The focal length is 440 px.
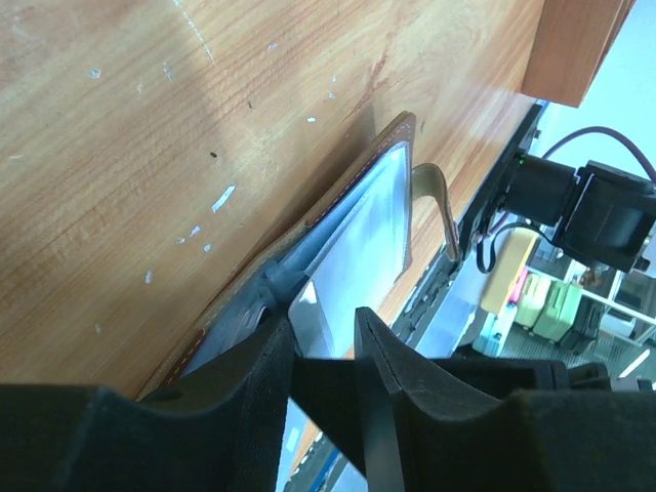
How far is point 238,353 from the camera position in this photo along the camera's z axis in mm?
93

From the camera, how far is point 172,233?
101 mm

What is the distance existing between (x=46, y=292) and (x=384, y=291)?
16.0 cm

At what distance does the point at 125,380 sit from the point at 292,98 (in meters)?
0.083

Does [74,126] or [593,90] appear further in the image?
[593,90]

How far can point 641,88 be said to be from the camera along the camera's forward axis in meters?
0.638

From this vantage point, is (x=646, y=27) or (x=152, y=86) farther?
(x=646, y=27)

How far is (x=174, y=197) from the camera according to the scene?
0.097 m

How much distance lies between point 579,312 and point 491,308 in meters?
3.419

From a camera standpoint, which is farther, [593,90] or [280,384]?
[593,90]

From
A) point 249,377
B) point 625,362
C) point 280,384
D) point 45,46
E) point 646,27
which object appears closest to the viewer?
point 45,46

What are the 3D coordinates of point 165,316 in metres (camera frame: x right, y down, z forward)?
(-0.041, 0.018, 0.110)

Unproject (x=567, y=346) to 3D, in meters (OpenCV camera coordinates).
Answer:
(2.088, 0.883, 3.867)

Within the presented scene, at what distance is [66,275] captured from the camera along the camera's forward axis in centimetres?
8.1

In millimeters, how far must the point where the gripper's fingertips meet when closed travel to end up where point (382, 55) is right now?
88

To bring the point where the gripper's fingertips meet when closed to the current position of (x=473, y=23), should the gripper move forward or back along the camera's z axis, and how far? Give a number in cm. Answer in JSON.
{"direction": "forward", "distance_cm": 6.7}

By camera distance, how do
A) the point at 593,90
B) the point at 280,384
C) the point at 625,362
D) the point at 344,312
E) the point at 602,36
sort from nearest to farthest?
the point at 280,384 → the point at 344,312 → the point at 602,36 → the point at 593,90 → the point at 625,362

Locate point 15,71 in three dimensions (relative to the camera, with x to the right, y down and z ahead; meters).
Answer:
(-0.044, -0.025, 0.061)

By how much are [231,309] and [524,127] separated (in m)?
0.447

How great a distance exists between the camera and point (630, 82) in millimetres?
639

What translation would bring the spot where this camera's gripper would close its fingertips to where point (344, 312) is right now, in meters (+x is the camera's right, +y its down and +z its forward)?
(0.010, 0.007, 0.032)

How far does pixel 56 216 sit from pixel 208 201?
0.037 meters

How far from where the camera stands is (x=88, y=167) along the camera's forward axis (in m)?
0.077

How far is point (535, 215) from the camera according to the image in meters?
0.446

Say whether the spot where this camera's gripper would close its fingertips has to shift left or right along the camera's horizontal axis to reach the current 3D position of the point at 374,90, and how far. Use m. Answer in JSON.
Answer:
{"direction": "right", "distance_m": 0.020}

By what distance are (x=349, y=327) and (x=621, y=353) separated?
4508 millimetres

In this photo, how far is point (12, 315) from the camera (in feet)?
0.246
